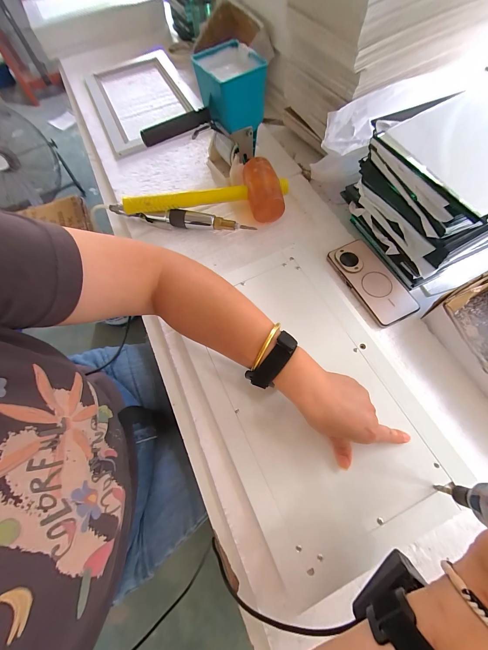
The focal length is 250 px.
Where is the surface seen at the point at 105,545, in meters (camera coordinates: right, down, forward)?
(-0.114, 0.182, 0.207)

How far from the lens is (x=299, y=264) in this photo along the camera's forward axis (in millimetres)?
444

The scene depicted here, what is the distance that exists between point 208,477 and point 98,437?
181mm

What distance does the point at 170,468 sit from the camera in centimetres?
40.3

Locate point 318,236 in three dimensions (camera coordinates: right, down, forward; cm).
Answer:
(14.2, -16.9, 48.1)

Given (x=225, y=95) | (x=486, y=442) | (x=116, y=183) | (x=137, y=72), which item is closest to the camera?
(x=486, y=442)

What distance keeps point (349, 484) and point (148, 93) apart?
1121mm

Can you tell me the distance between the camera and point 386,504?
11.78 inches

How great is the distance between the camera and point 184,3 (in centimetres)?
75.3

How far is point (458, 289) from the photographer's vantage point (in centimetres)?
37.9

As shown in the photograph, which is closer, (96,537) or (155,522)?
(96,537)

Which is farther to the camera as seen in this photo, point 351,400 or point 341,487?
point 341,487

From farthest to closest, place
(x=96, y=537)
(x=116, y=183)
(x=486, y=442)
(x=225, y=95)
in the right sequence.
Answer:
(x=116, y=183)
(x=225, y=95)
(x=486, y=442)
(x=96, y=537)

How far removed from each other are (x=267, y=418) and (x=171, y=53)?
113.6cm

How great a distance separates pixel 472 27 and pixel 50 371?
833 mm

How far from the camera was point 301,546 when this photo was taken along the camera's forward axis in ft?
0.948

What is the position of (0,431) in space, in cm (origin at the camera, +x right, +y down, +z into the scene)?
(-16.9, 7.4, 17.5)

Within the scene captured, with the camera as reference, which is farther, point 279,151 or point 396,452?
point 279,151

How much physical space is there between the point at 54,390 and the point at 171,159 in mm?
601

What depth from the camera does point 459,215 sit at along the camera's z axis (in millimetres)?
306

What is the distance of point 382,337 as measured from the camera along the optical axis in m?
0.404

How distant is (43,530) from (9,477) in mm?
45

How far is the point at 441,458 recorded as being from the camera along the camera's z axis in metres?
0.313
